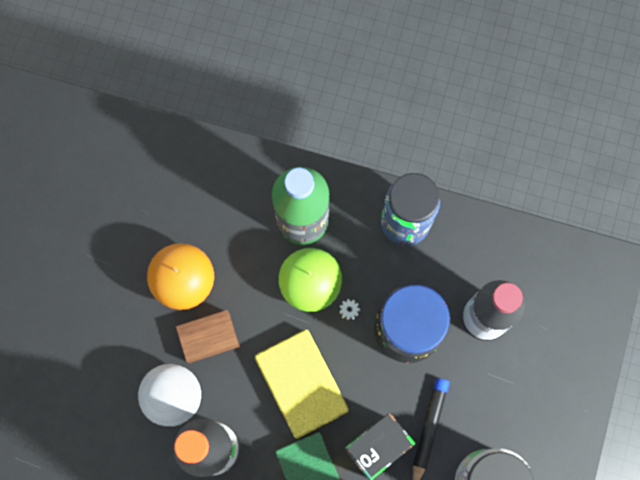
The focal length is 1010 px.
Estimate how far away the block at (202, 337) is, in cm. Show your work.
True span ≈ 6.3 cm
Opposite edges: (182, 344), (233, 328)
Apparent span = sqrt((233 - 182)^2 + (344 - 328)^2) = 53 px
Distance = focal length * true span / apparent span = 1010 * 6.3 / 53 = 120.1 cm
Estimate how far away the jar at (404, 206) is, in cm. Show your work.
True span ≈ 6.0 cm
Opposite edges: (386, 199), (433, 219)
Apparent span = sqrt((433 - 386)^2 + (219 - 199)^2) = 51 px
Distance = focal length * true span / apparent span = 1010 * 6.0 / 51 = 118.8 cm
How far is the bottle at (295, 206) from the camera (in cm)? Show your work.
True span ≈ 6.1 cm
Opposite edges: (274, 206), (328, 206)
Apparent span = 328 - 274 = 54 px
Distance = focal length * true span / apparent span = 1010 * 6.1 / 54 = 114.1 cm
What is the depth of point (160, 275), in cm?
118.0
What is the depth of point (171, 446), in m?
1.206
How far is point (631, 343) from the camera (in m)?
1.870
